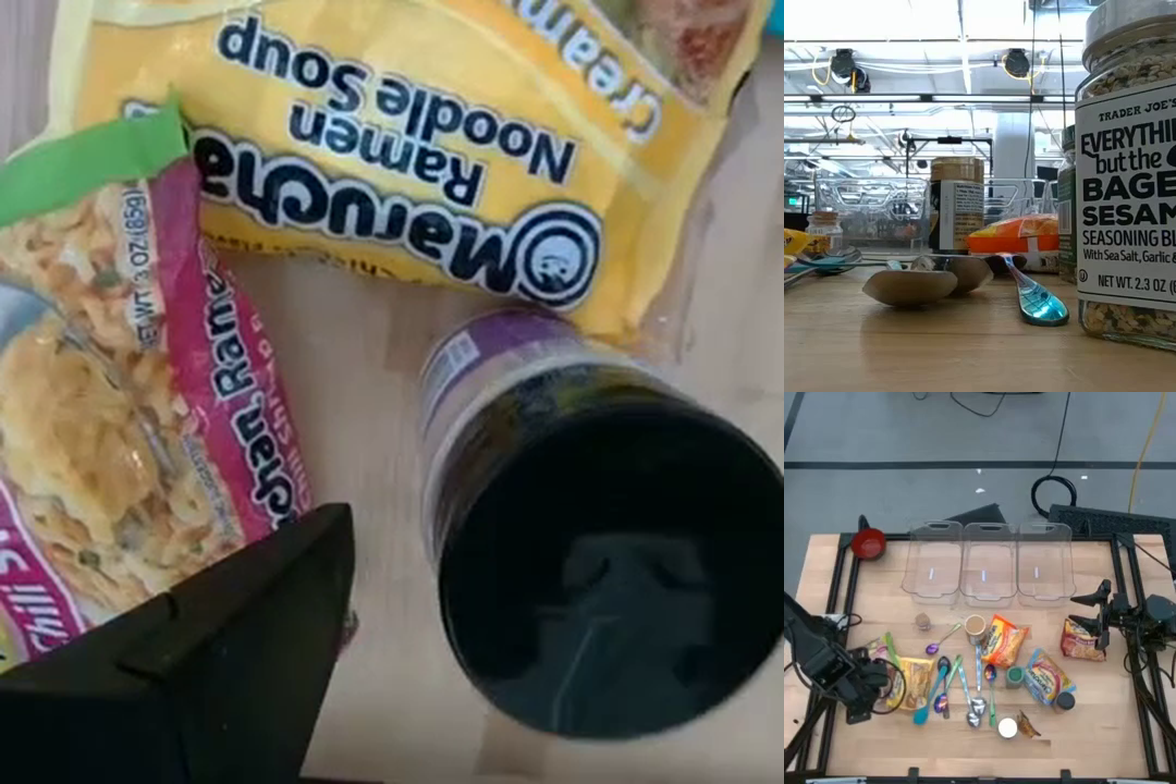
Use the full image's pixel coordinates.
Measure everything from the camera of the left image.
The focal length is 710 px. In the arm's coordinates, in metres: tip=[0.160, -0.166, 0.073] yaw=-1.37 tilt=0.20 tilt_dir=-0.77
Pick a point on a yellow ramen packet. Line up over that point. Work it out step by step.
Yellow ramen packet: pixel (443, 133)
Where the gripper would land: (558, 522)
Error right in the image ≈ -0.012 m
Error up in the image ≈ 0.063 m
Image right, in the arm's axes = (cos(yaw), sin(yaw)) = (cos(-1.37), sin(-1.37)) = (0.199, -0.980)
Image up, in the arm's axes = (-sin(yaw), cos(yaw)) = (0.980, 0.199)
Move = error right * image right + error up * image up = -0.012 * (0.199, -0.980) + 0.063 * (0.980, 0.199) = (0.059, 0.024) m
Goal = tip + move = (0.160, -0.166) + (0.059, 0.024) = (0.219, -0.142) m
Distance to move = sqrt(0.059^2 + 0.024^2) = 0.064 m
Lined up to begin with (within 0.02 m)? 0.064 >= 0.02, so no
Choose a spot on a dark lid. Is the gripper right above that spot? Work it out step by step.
Dark lid: pixel (602, 534)
Where the gripper would land: (558, 522)
Error right in the image ≈ 0.000 m
Error up in the image ≈ 0.007 m
Image right, in the arm's axes = (cos(yaw), sin(yaw)) = (cos(-1.37), sin(-1.37)) = (0.199, -0.980)
Image up, in the arm's axes = (-sin(yaw), cos(yaw)) = (0.980, 0.199)
Move = error right * image right + error up * image up = 0.000 * (0.199, -0.980) + 0.007 * (0.980, 0.199) = (0.007, 0.001) m
Goal = tip + move = (0.160, -0.166) + (0.007, 0.001) = (0.167, -0.165) m
Distance to move = sqrt(0.007^2 + 0.001^2) = 0.007 m
Lined up (within 0.02 m)? 0.007 < 0.02, so yes
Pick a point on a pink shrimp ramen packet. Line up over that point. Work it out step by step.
Pink shrimp ramen packet: pixel (31, 436)
Where the gripper would land: (558, 522)
Error right in the image ≈ -0.094 m
Error up in the image ≈ 0.006 m
Image right, in the arm's axes = (cos(yaw), sin(yaw)) = (cos(-1.37), sin(-1.37)) = (0.199, -0.980)
Image up, in the arm's axes = (-sin(yaw), cos(yaw)) = (0.980, 0.199)
Move = error right * image right + error up * image up = -0.094 * (0.199, -0.980) + 0.006 * (0.980, 0.199) = (-0.013, 0.093) m
Goal = tip + move = (0.160, -0.166) + (-0.013, 0.093) = (0.147, -0.073) m
Distance to move = sqrt((-0.013)^2 + 0.093^2) = 0.094 m
Lined up to begin with (within 0.02 m)? 0.094 >= 0.02, so no
